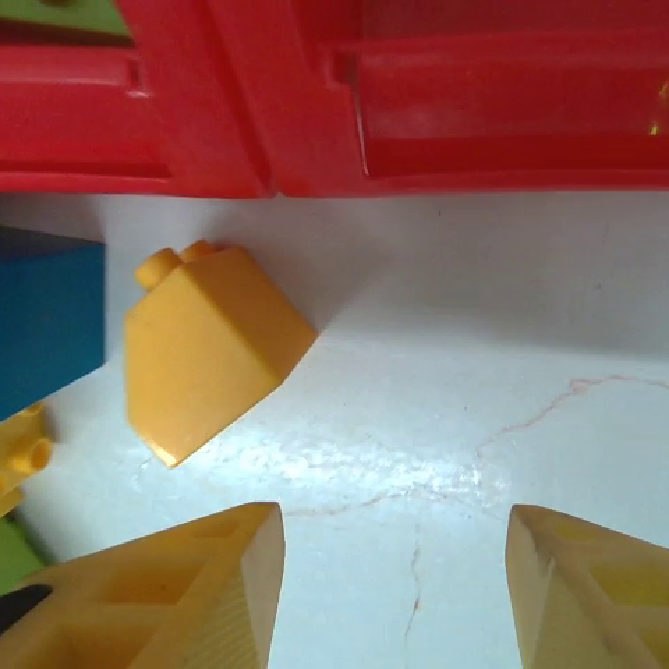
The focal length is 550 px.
From the camera's view, which side of the gripper is the blue brick seen at (22, 291) not on, left or right?
right

Swiping the lime green lego seen at (109, 24) toward the gripper: right or left, from the camera's view?
right

